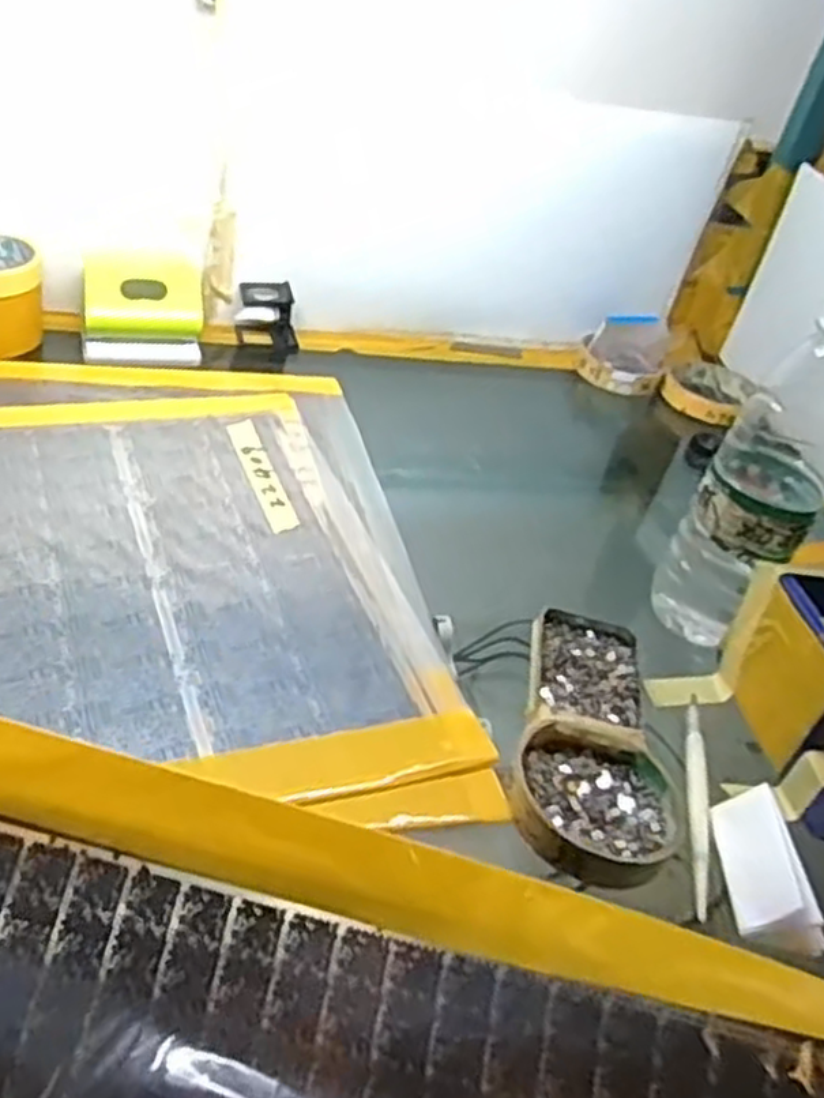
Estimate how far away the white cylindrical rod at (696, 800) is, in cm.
47.5
